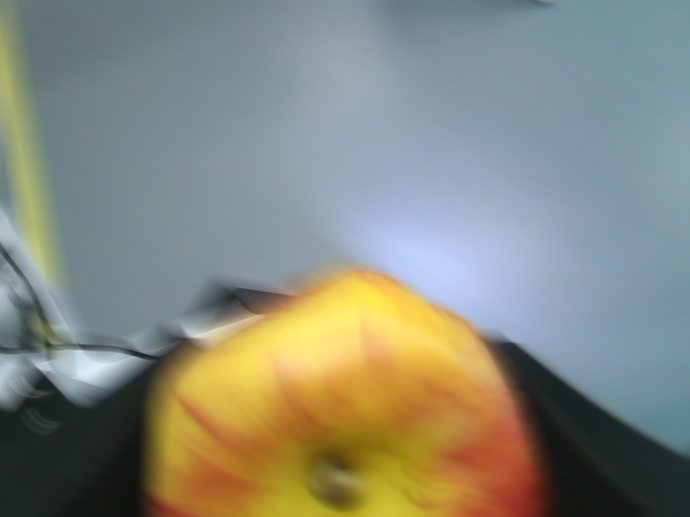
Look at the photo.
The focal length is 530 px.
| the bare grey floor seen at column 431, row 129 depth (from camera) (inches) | 47.3 |
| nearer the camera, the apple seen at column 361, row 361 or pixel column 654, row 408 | apple seen at column 361, row 361 |
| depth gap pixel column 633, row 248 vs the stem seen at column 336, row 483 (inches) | 37.2 |
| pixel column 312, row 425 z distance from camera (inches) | 3.4 |
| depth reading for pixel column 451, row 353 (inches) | 3.6 |
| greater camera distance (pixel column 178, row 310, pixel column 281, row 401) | pixel column 178, row 310 |
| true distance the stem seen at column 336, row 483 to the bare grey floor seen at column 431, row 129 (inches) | 46.0 |
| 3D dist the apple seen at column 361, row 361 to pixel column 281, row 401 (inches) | 0.6 |
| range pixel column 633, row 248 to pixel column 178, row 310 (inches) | 39.0 |
